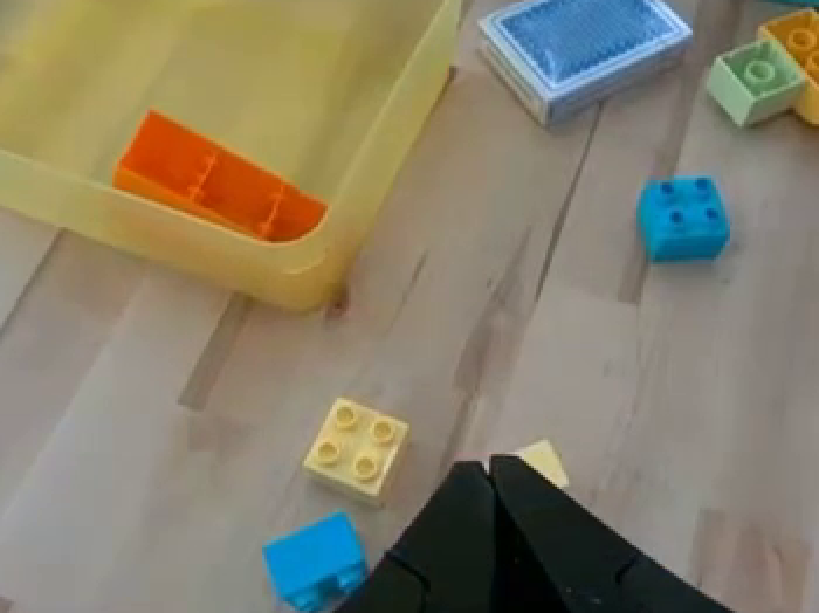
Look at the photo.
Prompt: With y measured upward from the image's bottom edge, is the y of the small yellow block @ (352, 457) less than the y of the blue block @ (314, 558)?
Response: no

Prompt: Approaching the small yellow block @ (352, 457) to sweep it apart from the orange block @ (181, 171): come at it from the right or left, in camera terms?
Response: left

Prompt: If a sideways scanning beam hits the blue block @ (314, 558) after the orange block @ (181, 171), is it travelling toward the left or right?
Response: right

